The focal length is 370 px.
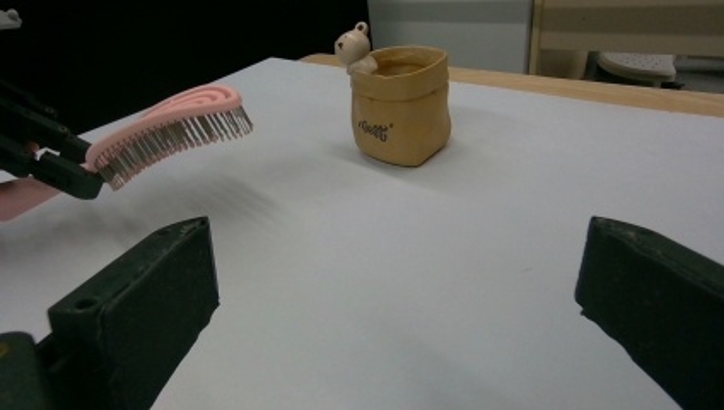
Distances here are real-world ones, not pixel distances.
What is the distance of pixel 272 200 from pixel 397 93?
0.424 ft

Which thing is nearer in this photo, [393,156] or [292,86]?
[393,156]

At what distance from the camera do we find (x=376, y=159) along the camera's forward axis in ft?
1.058

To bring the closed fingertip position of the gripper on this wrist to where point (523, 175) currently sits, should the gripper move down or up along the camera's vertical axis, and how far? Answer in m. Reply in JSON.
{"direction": "up", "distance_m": 0.031}

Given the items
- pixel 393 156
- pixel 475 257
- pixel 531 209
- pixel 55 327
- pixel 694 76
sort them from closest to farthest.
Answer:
pixel 55 327 < pixel 475 257 < pixel 531 209 < pixel 393 156 < pixel 694 76

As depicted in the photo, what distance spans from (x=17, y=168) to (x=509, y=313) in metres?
0.318

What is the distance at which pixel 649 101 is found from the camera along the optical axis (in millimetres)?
355

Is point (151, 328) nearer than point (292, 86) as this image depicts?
Yes

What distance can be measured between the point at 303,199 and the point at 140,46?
3.717 ft

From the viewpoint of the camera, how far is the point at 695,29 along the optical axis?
3.472ft

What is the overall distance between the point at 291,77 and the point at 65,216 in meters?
0.349

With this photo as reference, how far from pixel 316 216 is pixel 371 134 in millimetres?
81

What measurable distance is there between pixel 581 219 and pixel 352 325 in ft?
0.497

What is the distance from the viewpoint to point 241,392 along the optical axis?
0.569 ft

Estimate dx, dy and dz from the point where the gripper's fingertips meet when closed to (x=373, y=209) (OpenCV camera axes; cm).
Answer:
(0.0, -0.6, 15.6)

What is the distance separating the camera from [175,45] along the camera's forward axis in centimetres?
117.6

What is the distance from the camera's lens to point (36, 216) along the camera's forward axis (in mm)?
351

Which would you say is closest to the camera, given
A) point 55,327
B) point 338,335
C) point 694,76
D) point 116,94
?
point 55,327

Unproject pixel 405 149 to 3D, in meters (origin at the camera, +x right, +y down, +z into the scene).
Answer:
(0.035, -0.044, 0.290)

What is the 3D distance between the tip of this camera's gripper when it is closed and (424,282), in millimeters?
104

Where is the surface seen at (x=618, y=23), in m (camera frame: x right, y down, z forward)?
(0.817, -0.578, 1.161)

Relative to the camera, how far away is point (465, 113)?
36.7 centimetres

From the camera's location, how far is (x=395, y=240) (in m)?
0.238

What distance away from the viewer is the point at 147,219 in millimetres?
312

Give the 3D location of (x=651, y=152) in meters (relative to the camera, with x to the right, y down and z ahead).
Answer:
(0.210, -0.038, 0.265)

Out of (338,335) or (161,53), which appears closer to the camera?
(338,335)

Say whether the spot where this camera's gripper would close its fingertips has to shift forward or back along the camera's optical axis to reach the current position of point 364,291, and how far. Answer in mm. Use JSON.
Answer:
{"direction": "forward", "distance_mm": 96}
